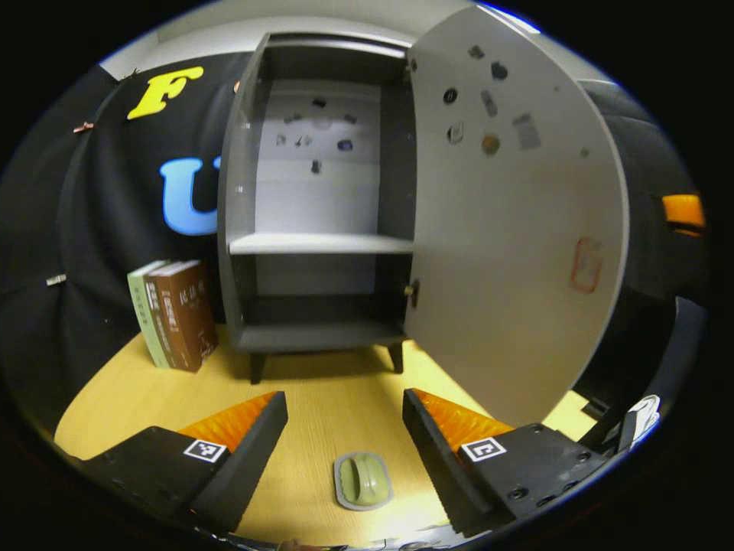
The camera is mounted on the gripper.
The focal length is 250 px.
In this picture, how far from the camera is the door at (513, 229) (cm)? 24.6 cm
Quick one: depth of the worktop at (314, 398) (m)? 0.431 m
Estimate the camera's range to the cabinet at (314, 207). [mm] 668 mm
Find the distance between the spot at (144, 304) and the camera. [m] 0.359 m
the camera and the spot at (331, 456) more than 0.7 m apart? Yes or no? no
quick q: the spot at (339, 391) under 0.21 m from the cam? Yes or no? no
